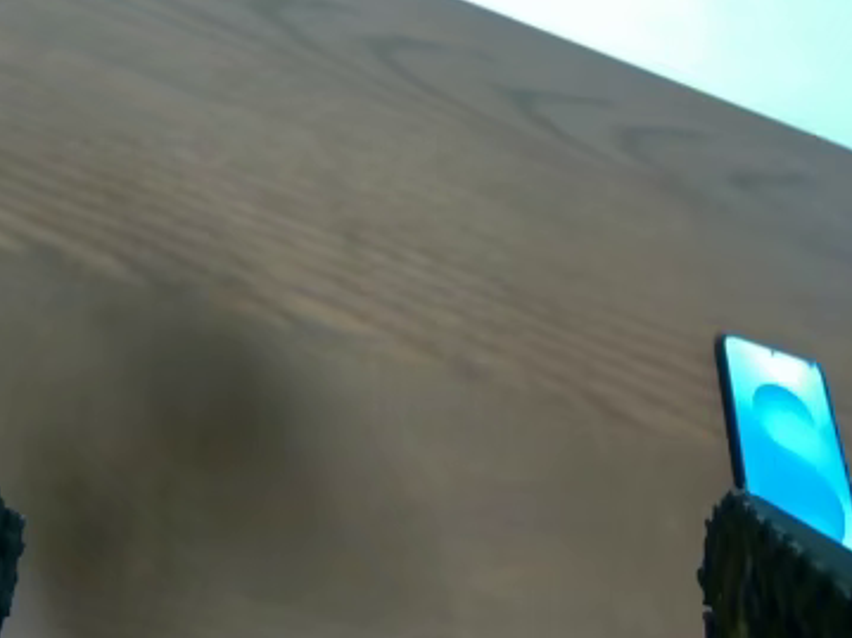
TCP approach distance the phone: 30.1 centimetres
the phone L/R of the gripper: right
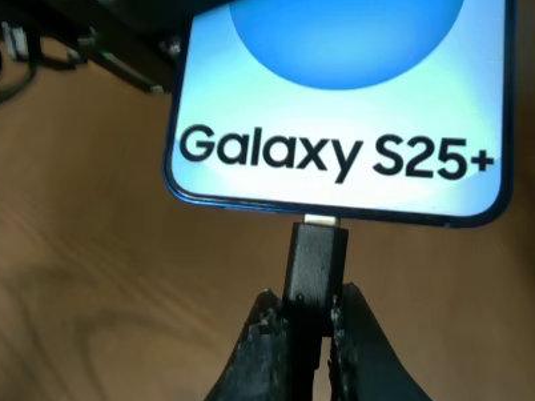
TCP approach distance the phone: 2.2 centimetres
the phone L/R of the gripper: right
